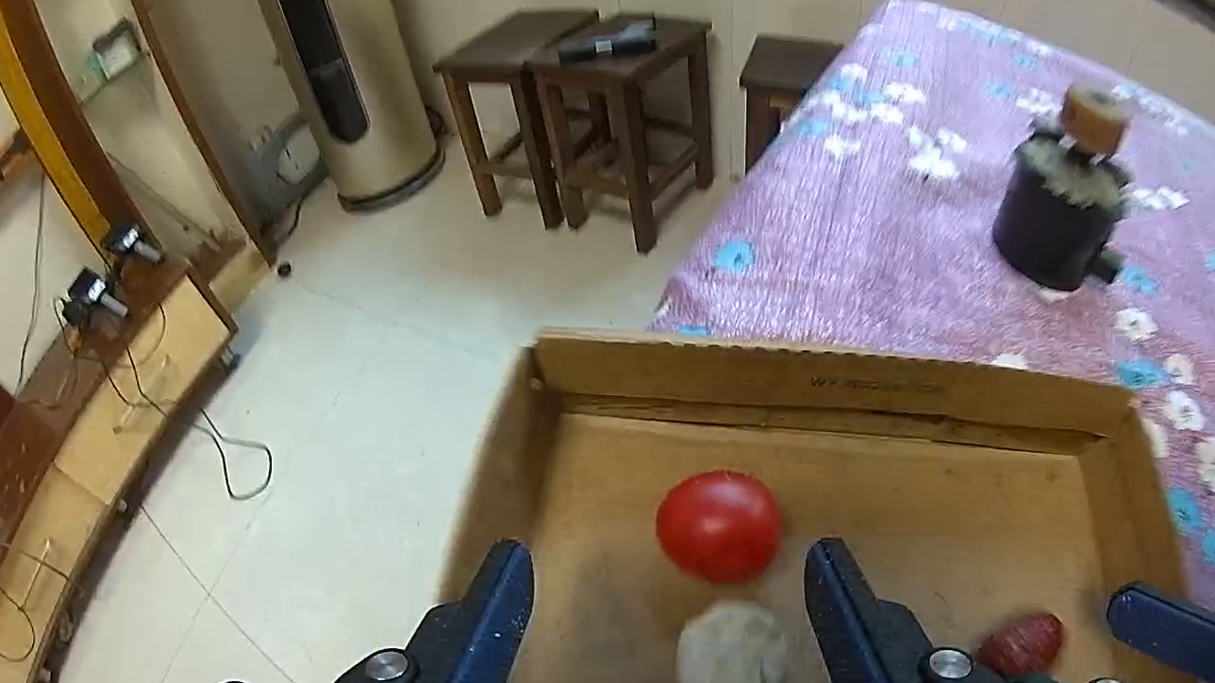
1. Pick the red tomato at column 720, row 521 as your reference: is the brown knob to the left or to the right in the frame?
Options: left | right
right
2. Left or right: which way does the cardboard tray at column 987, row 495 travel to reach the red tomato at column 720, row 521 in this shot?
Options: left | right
left
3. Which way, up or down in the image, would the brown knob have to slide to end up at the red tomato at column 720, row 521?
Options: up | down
down
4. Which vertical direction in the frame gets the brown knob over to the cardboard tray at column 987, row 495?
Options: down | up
down
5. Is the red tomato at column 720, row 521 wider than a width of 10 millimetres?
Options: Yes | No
Yes
